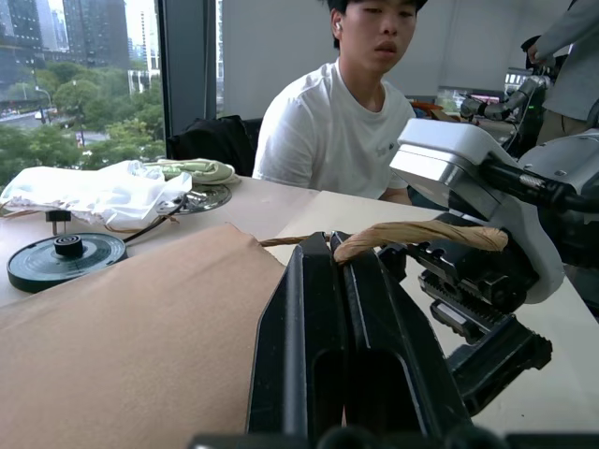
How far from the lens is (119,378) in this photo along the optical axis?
0.131 meters

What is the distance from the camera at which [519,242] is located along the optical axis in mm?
165

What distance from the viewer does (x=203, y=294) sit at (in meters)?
0.157

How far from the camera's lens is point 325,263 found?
7.5 centimetres

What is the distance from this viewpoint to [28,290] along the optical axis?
13.94 inches

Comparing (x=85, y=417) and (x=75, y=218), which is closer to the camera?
(x=85, y=417)

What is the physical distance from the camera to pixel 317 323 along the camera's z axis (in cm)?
6.2

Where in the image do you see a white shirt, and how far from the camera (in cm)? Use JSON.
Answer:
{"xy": [346, 122], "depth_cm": 83.9}

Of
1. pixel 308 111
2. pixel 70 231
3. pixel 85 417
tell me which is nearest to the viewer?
pixel 85 417

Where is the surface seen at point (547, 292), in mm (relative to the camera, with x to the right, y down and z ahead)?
(121, 30, 178)

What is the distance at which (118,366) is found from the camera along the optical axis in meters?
0.134

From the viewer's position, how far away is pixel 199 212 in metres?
0.580

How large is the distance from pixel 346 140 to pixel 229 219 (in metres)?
0.401

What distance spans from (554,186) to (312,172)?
76.8cm

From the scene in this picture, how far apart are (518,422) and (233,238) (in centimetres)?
25.4

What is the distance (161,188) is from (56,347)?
0.417 m

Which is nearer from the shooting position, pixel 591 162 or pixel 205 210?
pixel 591 162

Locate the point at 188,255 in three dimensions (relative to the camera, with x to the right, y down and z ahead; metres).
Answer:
(-0.054, 0.013, 0.184)
